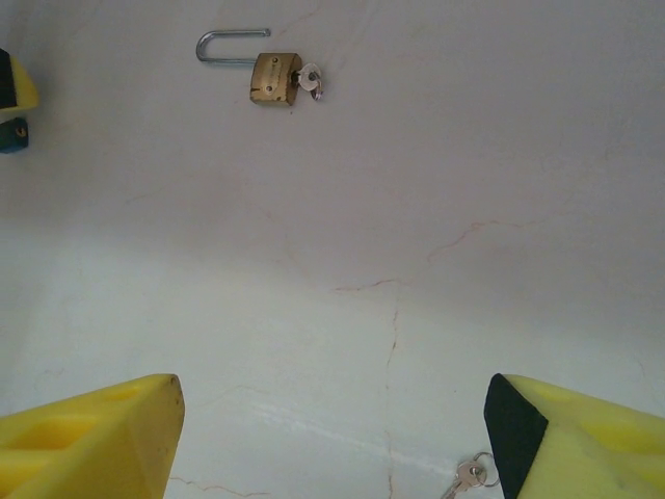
Assuming the lens faces south, is the brass padlock at (275, 78) east or west of the loose key at (468, 478)?

east

Suppose the arm on whichever side of the frame is closer handles the loose key at (468, 478). Is that the right-side arm?

yes

